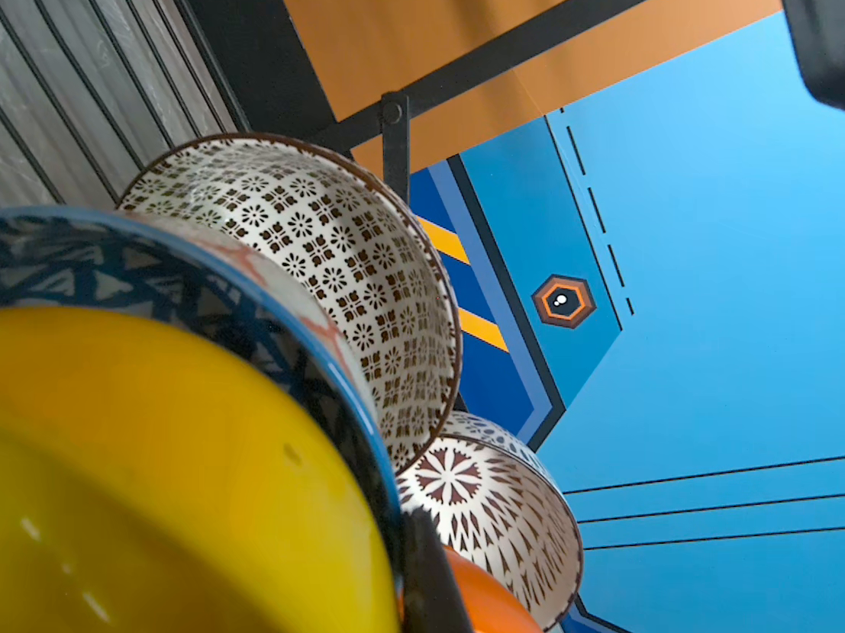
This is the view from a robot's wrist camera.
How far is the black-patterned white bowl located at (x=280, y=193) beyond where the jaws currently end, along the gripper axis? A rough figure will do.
Something like 117 mm.
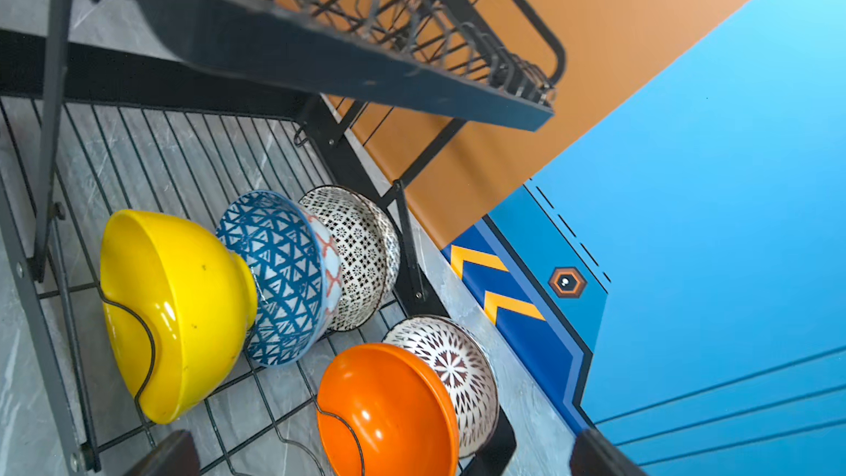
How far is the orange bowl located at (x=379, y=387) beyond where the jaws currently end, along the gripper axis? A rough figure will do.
Something like 148 mm.
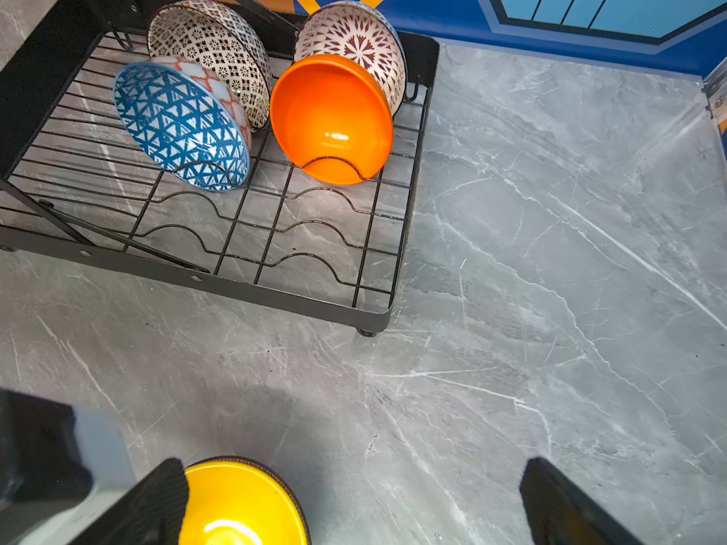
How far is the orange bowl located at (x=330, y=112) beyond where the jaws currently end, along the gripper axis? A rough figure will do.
Something like 300 mm.
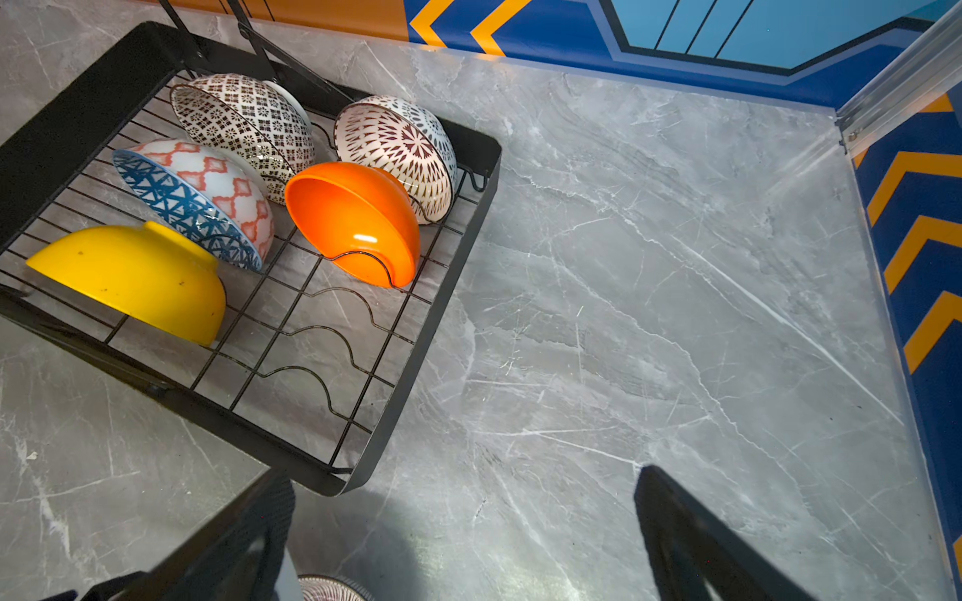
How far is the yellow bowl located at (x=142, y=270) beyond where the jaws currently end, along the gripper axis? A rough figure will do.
Something like 141 mm.
